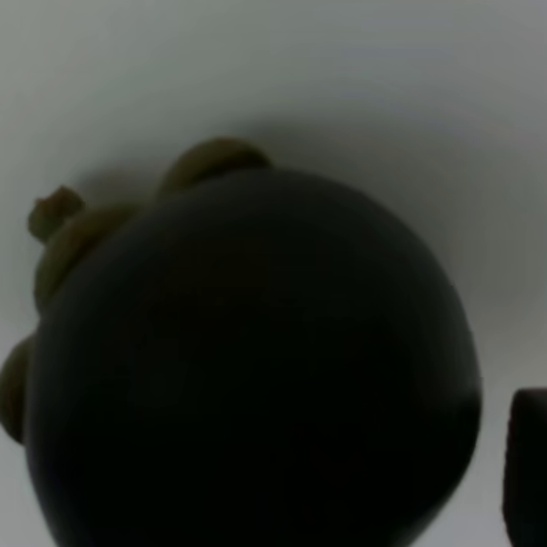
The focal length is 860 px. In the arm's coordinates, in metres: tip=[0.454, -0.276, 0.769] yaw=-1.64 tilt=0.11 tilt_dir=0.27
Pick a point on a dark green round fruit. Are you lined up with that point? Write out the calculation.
Dark green round fruit: pixel (250, 362)
Going straight down, the gripper lands at: (212, 444)
Gap right in the picture ≈ 0.005 m
Gap up in the picture ≈ 0.016 m
Picture right, in the arm's axes = (cos(yaw), sin(yaw)) = (cos(-1.64), sin(-1.64)) = (-0.069, -0.998)
Picture up, in the arm's axes = (-sin(yaw), cos(yaw)) = (0.998, -0.069)
Move = gap right · picture right + gap up · picture up = 0.005 · (-0.069, -0.998) + 0.016 · (0.998, -0.069) = (0.016, -0.006) m
Target = tip + move = (0.454, -0.276) + (0.016, -0.006) = (0.470, -0.282) m
Distance to move = √(0.016² + (-0.006)²) = 0.017 m
Lined up (within 0.02 m)? 0.017 < 0.02, so yes
